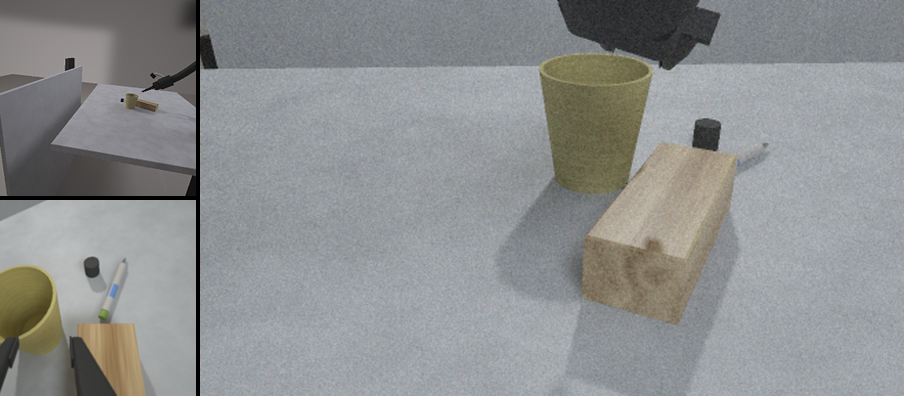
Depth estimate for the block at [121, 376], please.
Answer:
161mm
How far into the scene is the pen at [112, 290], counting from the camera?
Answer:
248mm
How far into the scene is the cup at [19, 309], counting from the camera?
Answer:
212mm
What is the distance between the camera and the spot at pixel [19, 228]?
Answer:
356mm
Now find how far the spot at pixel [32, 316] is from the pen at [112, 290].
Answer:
118mm
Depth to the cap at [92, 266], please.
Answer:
255mm
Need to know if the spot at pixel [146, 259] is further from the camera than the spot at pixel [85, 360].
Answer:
yes
